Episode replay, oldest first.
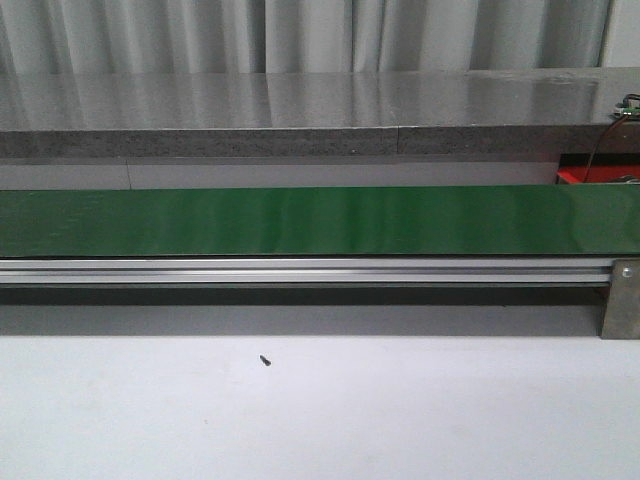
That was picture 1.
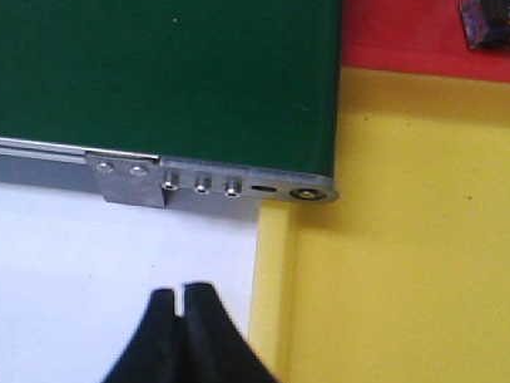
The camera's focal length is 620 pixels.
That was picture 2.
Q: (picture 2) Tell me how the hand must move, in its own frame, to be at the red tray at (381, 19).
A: 0.117 meters to the right / 0.023 meters up / 0.281 meters forward.
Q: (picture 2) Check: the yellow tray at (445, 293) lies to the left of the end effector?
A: No.
